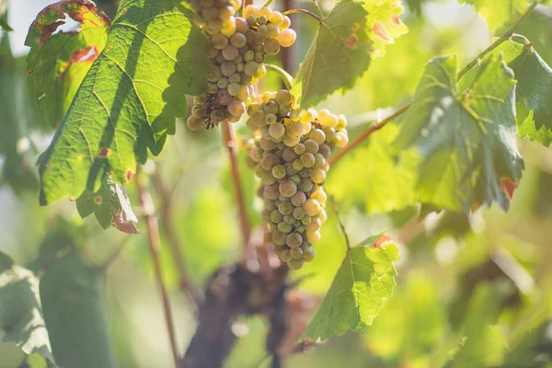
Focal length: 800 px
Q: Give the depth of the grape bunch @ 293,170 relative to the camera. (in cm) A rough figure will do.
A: 66 cm
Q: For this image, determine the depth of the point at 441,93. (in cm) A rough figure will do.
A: 64 cm
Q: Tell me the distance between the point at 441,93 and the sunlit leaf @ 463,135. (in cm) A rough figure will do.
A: 4 cm
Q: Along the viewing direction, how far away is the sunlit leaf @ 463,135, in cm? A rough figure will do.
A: 64 cm
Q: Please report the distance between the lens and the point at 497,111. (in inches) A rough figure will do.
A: 25 in
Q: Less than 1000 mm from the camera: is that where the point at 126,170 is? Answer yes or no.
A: yes
